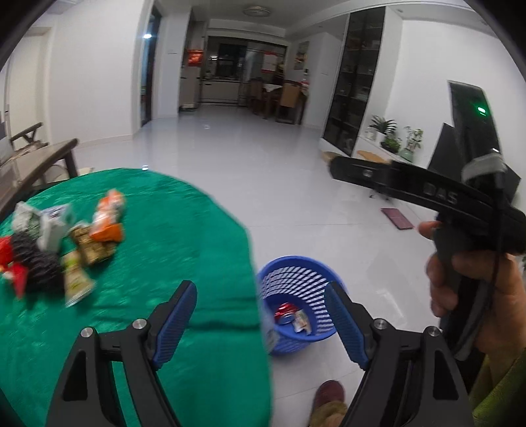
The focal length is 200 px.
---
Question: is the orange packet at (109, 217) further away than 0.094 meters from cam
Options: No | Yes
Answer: Yes

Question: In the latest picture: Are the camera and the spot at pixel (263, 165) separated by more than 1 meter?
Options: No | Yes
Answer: Yes

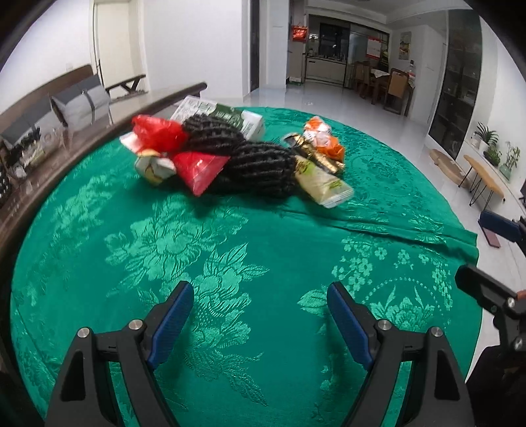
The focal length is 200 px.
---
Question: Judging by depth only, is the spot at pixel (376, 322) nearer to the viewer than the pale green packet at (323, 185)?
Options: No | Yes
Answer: Yes

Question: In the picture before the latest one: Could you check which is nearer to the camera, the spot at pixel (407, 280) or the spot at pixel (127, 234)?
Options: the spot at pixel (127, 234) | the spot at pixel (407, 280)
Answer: the spot at pixel (127, 234)

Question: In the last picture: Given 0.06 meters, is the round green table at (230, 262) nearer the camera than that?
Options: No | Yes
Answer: No

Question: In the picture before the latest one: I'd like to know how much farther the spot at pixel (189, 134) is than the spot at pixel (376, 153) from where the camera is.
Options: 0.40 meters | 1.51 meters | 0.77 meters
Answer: 0.40 meters

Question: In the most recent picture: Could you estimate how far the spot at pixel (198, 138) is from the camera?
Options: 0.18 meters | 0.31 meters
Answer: 0.18 meters

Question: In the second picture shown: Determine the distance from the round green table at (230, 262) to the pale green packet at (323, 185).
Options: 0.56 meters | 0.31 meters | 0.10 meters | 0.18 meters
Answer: 0.10 meters

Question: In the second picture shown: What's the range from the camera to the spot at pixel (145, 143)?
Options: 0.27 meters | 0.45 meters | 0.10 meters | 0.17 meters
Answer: 0.17 meters

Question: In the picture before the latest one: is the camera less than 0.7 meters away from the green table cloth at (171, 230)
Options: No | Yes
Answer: Yes

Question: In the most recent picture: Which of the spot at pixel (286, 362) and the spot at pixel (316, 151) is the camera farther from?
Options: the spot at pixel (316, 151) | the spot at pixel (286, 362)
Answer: the spot at pixel (316, 151)

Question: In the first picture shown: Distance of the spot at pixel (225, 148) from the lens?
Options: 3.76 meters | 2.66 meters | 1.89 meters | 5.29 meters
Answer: 1.89 meters

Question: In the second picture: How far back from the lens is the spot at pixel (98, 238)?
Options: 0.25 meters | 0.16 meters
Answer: 0.16 meters

